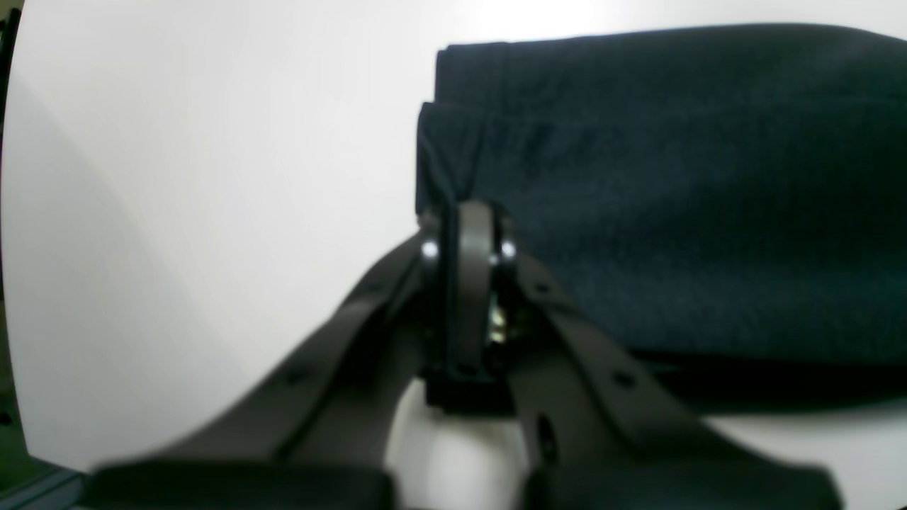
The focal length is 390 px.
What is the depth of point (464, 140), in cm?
13.2
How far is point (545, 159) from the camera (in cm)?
12.9
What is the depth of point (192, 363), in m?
0.171
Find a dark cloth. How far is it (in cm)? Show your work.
Position in the image: (684, 153)
Opposite edges: (661, 31), (661, 352)
Apparent size = 352 − 31 = 321 px
Real size ≈ 10.6 cm
Distance = focal length × real size / apparent size = 390 × 10.6 / 321 = 12.9 cm
